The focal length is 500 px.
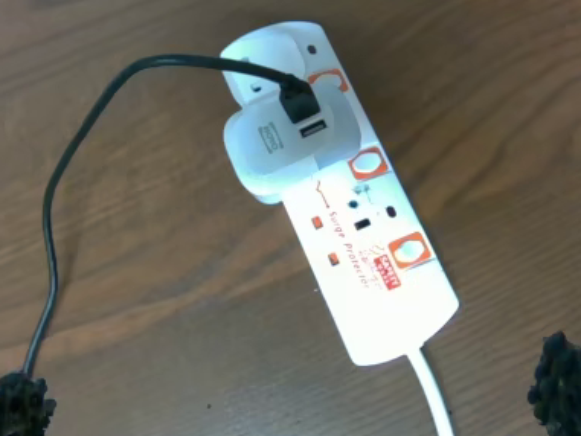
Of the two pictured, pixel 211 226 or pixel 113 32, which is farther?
pixel 113 32

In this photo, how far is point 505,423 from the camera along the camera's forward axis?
276 millimetres

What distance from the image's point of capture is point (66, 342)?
0.31 metres

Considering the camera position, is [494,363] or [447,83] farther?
[447,83]

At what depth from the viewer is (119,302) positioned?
31.0 cm

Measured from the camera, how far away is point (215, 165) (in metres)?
0.32

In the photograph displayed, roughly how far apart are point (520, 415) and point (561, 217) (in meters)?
0.12

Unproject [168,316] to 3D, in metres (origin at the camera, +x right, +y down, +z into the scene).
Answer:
(-0.076, 0.061, 0.306)

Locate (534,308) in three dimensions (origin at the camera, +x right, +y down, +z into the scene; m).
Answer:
(0.138, 0.052, 0.287)

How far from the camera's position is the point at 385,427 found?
0.28 m

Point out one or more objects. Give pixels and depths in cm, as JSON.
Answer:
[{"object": "socket", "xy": [365, 237], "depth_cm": 27.7}]

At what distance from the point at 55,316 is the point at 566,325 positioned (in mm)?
309

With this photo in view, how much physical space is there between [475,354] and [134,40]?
0.993 feet

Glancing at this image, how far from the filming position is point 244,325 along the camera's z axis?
300 mm

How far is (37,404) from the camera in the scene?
9.4cm

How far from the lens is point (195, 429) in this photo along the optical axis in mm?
291

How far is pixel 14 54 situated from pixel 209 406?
0.29 m

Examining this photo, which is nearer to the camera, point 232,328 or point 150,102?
point 232,328
